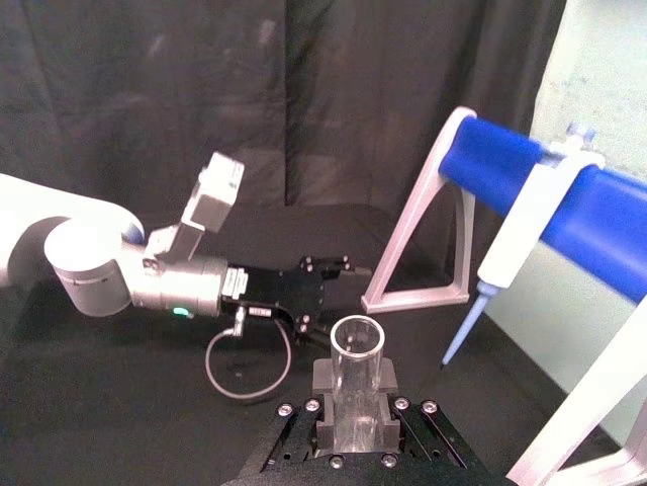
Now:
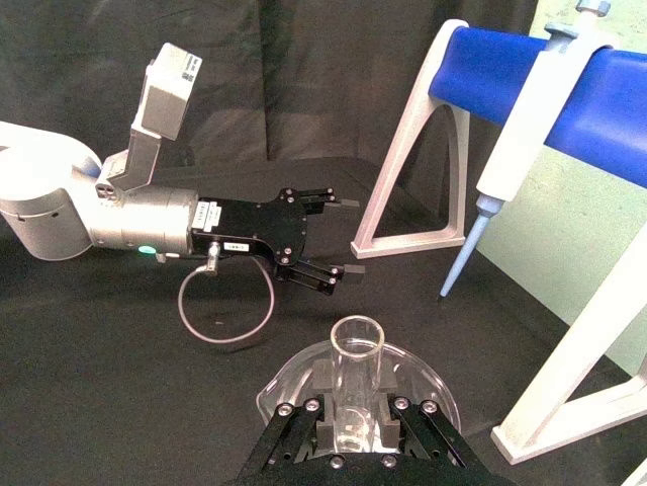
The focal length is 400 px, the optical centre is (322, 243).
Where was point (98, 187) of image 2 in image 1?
[144, 260]
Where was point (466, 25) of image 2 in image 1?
[474, 115]
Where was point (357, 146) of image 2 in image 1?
[370, 193]
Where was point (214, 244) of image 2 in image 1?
[241, 309]
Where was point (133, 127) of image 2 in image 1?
[183, 220]
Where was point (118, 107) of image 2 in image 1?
[151, 156]
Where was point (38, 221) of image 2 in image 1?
[90, 286]
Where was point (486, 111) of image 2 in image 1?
[489, 199]
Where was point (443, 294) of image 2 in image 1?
[446, 359]
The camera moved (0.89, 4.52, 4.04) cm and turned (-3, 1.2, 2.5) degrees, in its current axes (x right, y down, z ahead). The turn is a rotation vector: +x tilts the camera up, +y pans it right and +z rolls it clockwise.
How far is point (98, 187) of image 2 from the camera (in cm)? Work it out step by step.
In image 1: (144, 260)
Lens distortion: small
Without the rotation = (144, 260) rotated by (3, -1.2, -2.5) degrees = (135, 247)
Shift in y = 247 - 187 = 60 px
Pixels from centre = 247 - 243 = 4 px
Depth = (focal length × move down - pixels from centre × move ahead) / shift = (400 × 4.52 - 4 × 4.04) / 60 = (1808 - 16.16) / 60 = 1791.84 / 60 = 29.9 cm
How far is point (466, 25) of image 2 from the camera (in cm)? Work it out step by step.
In image 1: (474, 115)
Lens distortion: small
Without the rotation = (474, 115) rotated by (3, -1.2, -2.5) degrees = (461, 86)
Shift in y = 86 - 25 = 61 px
Pixels from centre = 86 - 243 = -157 px
Depth = (focal length × move down - pixels from centre × move ahead) / shift = (400 × 4.52 - (-157) × 4.04) / 61 = (1808 - (-634.28)) / 61 = 2442.28 / 61 = 40.0 cm
